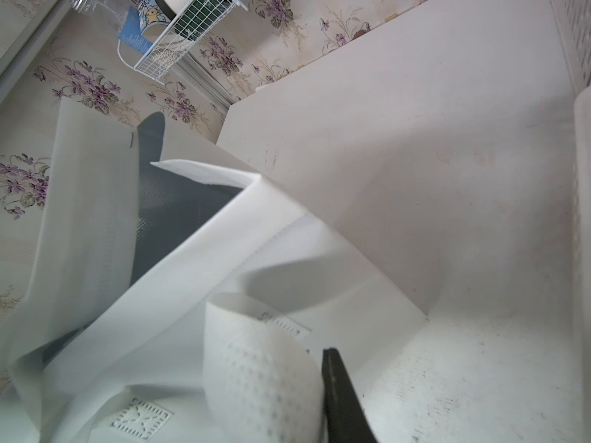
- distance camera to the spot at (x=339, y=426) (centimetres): 6.1
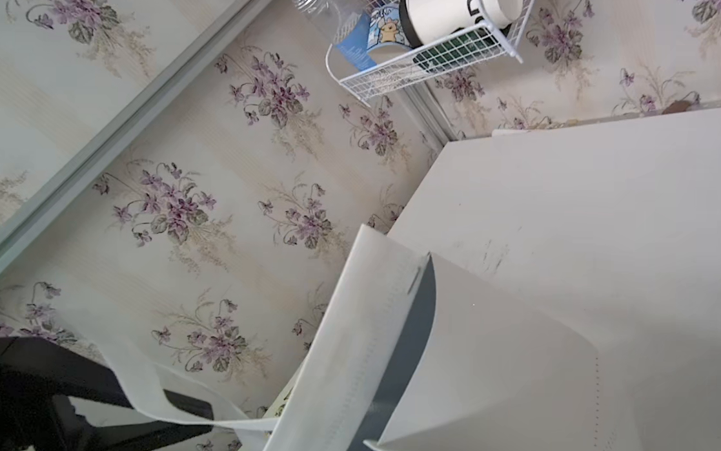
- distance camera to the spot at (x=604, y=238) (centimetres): 46.6
